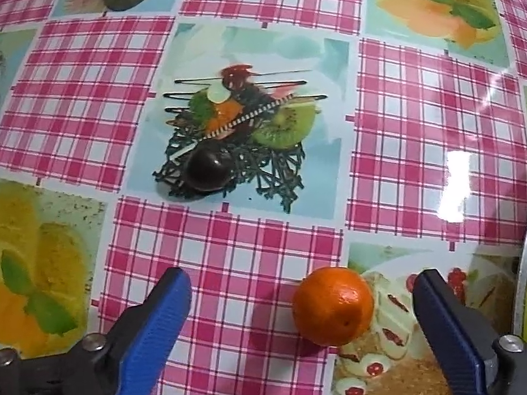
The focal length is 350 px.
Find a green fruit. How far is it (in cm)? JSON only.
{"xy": [291, 124], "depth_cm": 19.1}
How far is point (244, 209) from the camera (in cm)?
17.7
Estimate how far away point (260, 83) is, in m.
0.199
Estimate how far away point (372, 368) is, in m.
0.156
